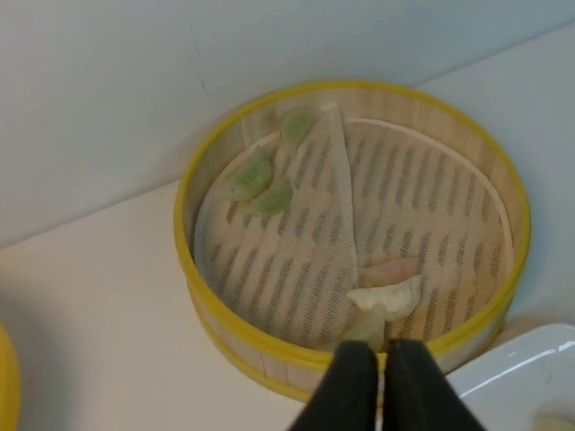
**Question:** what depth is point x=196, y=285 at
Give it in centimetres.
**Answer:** 49.1 centimetres

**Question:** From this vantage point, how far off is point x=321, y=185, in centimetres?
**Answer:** 59.1 centimetres

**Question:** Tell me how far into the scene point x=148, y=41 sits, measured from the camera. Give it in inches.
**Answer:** 20.3 inches

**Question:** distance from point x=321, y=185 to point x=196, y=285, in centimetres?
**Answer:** 15.1 centimetres

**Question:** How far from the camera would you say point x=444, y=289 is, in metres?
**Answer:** 0.532 metres

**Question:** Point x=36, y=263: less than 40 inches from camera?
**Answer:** Yes

